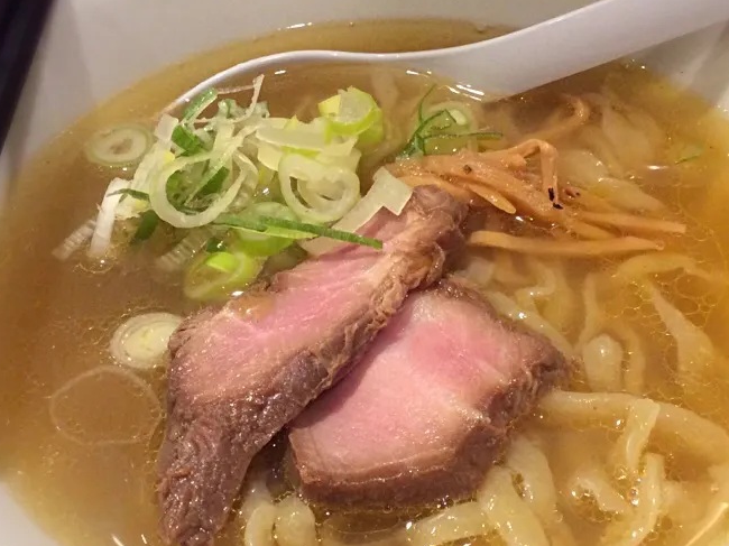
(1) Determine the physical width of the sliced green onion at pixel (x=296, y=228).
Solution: 0.3 centimeters.
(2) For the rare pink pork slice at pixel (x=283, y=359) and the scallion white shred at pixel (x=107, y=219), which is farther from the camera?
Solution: The scallion white shred.
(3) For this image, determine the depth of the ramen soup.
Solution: 23.4 centimeters.
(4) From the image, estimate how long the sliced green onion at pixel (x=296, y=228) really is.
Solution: 3.1 centimeters.
